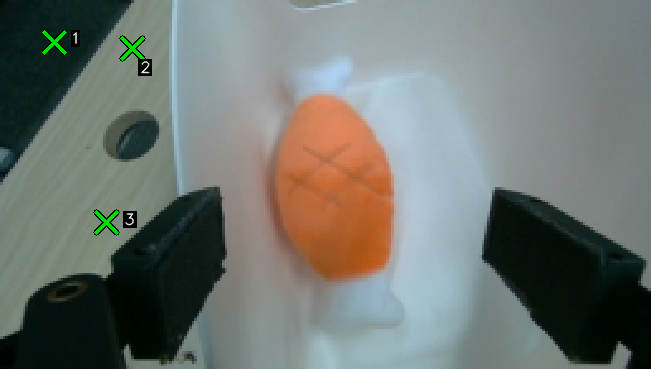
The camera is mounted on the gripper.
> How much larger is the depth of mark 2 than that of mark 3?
Around 5.4 centimeters.
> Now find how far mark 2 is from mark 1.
Around 121.3 centimeters.
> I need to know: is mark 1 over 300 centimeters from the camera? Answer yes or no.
No.
